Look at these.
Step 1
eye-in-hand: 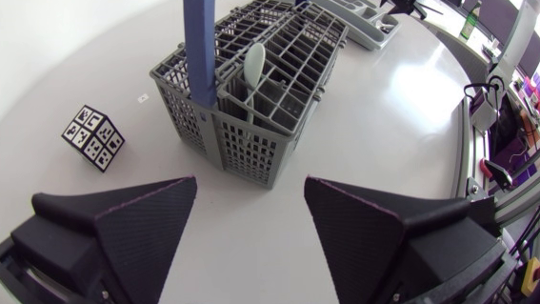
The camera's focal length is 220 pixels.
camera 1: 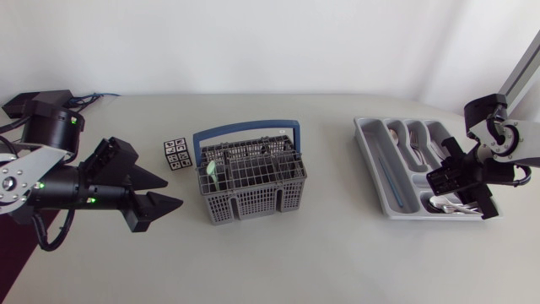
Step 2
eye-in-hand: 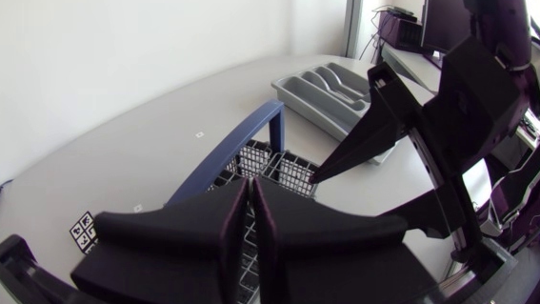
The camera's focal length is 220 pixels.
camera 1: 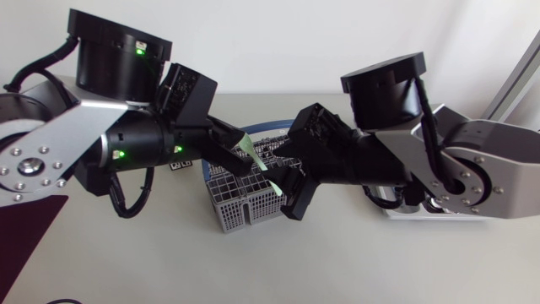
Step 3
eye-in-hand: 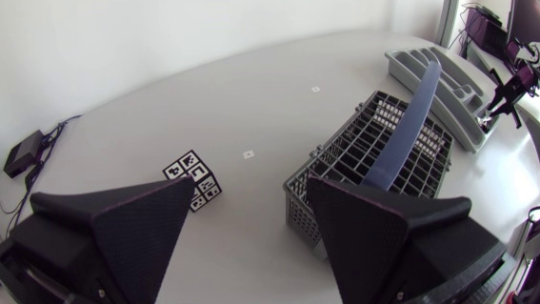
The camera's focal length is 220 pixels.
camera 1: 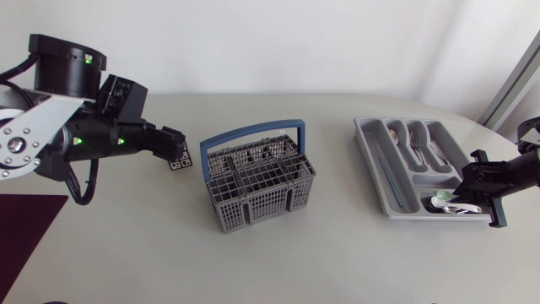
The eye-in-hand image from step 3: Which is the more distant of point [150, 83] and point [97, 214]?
Point [150, 83]
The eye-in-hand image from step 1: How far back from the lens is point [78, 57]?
Roughly 359 mm
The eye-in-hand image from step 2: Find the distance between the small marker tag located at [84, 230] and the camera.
Roughly 246 mm
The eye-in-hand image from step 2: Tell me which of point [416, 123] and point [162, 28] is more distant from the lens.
Point [162, 28]
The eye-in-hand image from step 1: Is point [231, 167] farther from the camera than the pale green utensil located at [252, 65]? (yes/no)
Yes
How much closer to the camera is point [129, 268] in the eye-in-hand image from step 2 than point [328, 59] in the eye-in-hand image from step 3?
542 mm
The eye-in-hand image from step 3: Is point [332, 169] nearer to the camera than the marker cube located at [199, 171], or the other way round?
Point [332, 169]
